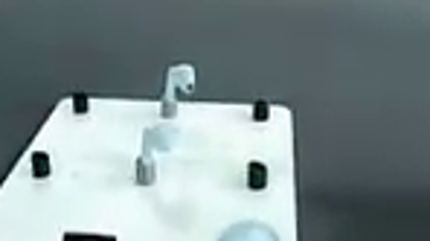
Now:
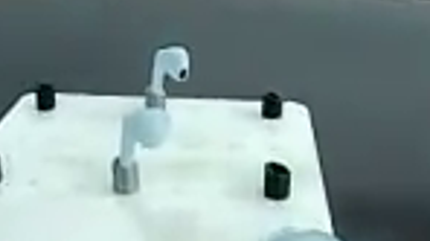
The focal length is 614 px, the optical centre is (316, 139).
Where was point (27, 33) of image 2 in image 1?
[61, 41]
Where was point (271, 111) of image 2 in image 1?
[260, 114]
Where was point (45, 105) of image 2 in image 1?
[80, 109]
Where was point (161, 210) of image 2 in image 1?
[172, 199]
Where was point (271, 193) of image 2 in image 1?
[253, 185]
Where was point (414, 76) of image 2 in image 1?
[389, 78]
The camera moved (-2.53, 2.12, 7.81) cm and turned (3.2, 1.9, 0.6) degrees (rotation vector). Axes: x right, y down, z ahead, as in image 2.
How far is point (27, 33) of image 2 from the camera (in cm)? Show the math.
In image 1: (61, 41)
Lens distortion: too large to triangulate
Depth ≈ 46.2 cm
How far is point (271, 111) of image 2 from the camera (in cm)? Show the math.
In image 1: (260, 114)
Lens distortion: small
With the camera's turn undone = (260, 114) rotated by (-3.2, -1.9, -0.6) degrees = (239, 149)
Disparity in y = 149 - 111 = 38 px
Pixels from centre = 149 - 139 = 10 px
Depth = (focal length · move down - pixels from centre · move ahead) / disparity = (614 · 2.12 - 10 · 7.81) / 38 = (1301.68 - 78.1) / 38 = 1223.58 / 38 = 32.2 cm
